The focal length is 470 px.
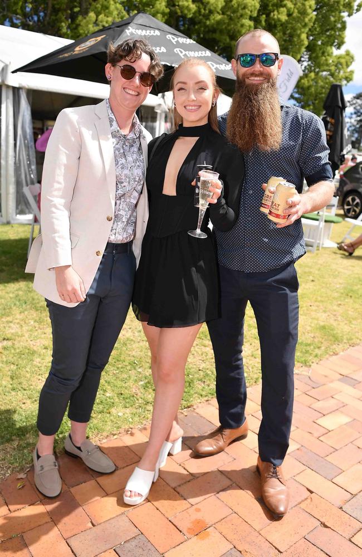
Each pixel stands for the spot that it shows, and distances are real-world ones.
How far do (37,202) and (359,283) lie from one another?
492 cm

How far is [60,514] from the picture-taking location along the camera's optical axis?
7.53 ft

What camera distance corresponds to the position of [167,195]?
7.57 feet

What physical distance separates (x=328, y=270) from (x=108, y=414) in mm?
5512

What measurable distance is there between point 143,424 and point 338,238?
896 cm

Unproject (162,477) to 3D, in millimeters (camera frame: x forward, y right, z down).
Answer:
(2645, -106, 1126)

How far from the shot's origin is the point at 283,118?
2.31 m

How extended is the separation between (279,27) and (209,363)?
1984 centimetres

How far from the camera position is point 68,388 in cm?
238

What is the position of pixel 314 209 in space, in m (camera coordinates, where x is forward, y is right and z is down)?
(2.29, 0.66, -0.34)

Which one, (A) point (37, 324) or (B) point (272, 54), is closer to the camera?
(B) point (272, 54)

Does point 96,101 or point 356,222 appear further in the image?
point 96,101

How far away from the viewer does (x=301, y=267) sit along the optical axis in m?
7.81

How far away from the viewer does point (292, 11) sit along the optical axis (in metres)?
19.7

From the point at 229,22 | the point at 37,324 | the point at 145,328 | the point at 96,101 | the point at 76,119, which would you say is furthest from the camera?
the point at 229,22

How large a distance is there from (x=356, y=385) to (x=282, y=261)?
6.72 ft

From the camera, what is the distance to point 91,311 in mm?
2314

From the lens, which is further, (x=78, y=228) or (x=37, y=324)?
(x=37, y=324)

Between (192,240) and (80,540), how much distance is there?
4.90 feet

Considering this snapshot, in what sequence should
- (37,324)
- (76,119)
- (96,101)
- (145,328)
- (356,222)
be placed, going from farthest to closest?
1. (96,101)
2. (356,222)
3. (37,324)
4. (145,328)
5. (76,119)

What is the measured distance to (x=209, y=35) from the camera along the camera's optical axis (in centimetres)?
1933

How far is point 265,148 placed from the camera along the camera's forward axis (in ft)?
7.41

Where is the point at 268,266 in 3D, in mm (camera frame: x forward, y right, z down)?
(2373, 444, -61)
